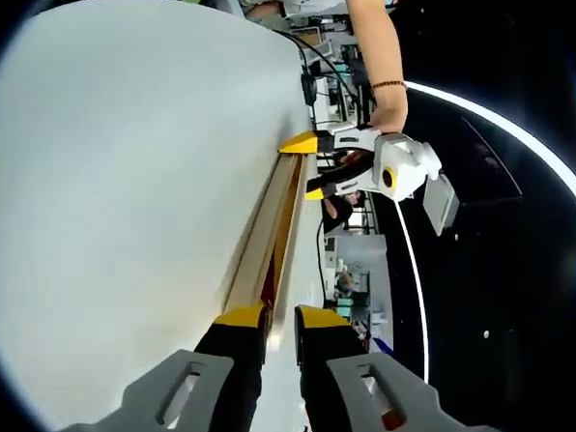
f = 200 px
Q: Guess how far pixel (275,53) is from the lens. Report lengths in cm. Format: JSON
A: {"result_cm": 24.5}
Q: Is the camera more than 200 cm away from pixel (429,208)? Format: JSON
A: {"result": true}
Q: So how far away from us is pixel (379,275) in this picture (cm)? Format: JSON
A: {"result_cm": 518.2}
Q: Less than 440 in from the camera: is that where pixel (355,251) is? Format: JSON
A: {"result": true}
